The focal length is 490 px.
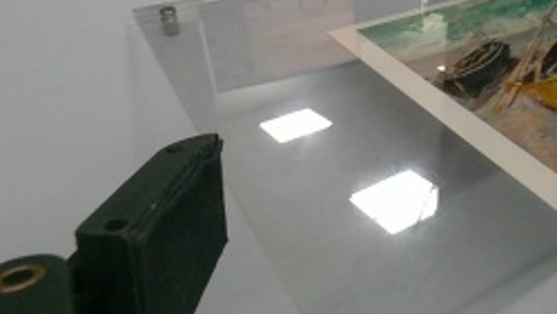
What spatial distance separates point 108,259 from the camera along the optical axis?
0.067 m

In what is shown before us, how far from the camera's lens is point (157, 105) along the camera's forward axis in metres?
0.220

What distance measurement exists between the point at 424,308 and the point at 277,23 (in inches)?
6.41

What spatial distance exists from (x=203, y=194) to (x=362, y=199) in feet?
0.386

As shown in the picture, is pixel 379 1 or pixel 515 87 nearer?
pixel 515 87

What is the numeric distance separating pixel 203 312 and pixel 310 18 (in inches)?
6.43

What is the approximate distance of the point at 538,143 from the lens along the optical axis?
5.97 inches

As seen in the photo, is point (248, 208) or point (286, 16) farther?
point (286, 16)

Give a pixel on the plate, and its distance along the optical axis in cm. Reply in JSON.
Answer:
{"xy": [321, 201], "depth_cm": 19.4}

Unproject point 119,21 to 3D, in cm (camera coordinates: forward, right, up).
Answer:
(25.3, -7.9, 6.9)

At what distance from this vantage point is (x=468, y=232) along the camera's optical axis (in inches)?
7.33

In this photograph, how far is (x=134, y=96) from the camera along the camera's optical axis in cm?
22.3

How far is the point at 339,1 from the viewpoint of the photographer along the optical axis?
0.896 ft

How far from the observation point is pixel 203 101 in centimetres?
22.3

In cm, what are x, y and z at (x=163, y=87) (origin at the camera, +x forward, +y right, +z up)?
(22.7, -5.1, 3.1)

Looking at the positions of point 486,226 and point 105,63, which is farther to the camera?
point 105,63

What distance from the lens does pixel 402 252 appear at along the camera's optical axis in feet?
0.593

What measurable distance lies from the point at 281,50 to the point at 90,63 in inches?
3.50
